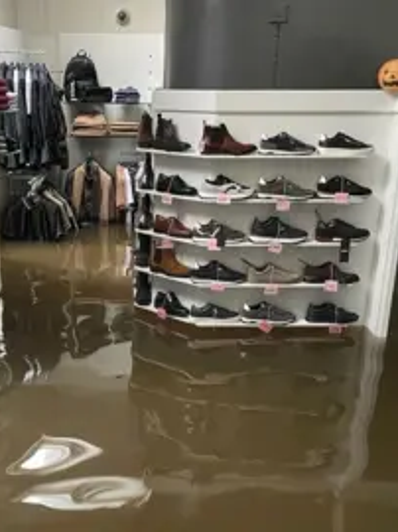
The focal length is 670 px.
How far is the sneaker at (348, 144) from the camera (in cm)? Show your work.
Opposite edges: (317, 144), (373, 146)
Actual size parallel to the image plane: about 36.7 cm
Size in pixels = sqrt((373 - 317)^2 + (146 - 144)^2) = 56 px
Distance = focal length * actual size / size in pixels = 670 * 36.7 / 56 = 439.1 cm
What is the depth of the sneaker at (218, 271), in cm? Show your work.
Opposite edges: (191, 271), (246, 277)
Actual size parallel to the image plane: about 39.1 cm
Size in pixels = sqrt((246 - 191)^2 + (277 - 271)^2) = 55 px
Distance = focal length * actual size / size in pixels = 670 * 39.1 / 55 = 476.3 cm
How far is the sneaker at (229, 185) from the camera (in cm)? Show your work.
Opposite edges: (198, 188), (254, 192)
Actual size parallel to the image plane: about 37.7 cm
Size in pixels = sqrt((254 - 198)^2 + (192 - 188)^2) = 56 px
Distance = focal length * actual size / size in pixels = 670 * 37.7 / 56 = 451.1 cm
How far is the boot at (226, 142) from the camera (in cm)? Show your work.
Opposite edges: (201, 144), (256, 146)
Actual size parallel to the image plane: about 36.3 cm
Size in pixels = sqrt((256 - 201)^2 + (146 - 144)^2) = 55 px
Distance = focal length * actual size / size in pixels = 670 * 36.3 / 55 = 442.2 cm
